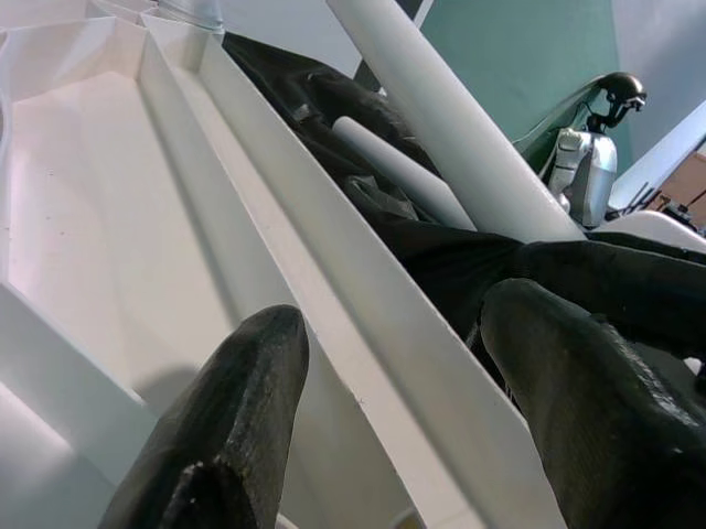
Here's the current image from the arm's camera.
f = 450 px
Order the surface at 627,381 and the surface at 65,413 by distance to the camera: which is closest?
The surface at 627,381.
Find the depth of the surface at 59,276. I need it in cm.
13.1 centimeters.
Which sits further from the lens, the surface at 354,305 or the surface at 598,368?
The surface at 354,305.
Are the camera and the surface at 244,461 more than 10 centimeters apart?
No.
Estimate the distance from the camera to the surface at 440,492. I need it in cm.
11.7 centimeters.
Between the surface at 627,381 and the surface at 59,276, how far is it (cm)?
14.3 centimeters.
